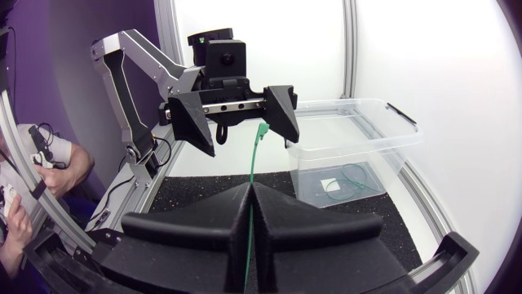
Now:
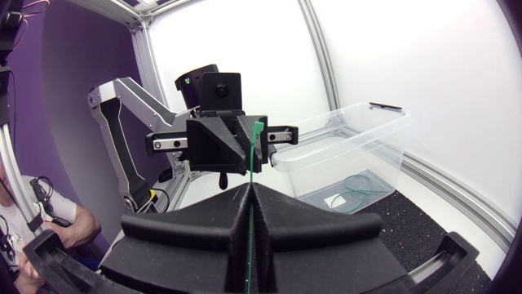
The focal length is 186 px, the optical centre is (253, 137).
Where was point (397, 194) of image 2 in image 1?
[386, 197]
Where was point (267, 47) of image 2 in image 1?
[296, 11]
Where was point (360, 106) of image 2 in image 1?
[377, 102]
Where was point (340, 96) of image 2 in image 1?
[357, 79]
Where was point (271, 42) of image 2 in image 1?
[301, 7]
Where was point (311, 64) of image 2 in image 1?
[336, 39]
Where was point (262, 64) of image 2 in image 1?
[287, 27]
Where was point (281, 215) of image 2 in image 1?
on the gripper
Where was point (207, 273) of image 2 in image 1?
on the gripper
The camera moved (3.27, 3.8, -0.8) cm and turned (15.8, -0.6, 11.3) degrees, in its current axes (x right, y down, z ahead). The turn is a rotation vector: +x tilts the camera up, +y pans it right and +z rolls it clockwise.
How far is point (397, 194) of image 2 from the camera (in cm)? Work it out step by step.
Match in image 1: (386, 197)
Lens distortion: too large to triangulate
Estimated depth ≈ 30.1 cm
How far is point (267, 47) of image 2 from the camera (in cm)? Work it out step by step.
Match in image 1: (296, 11)
Lens distortion: too large to triangulate
Estimated depth ≈ 70.9 cm
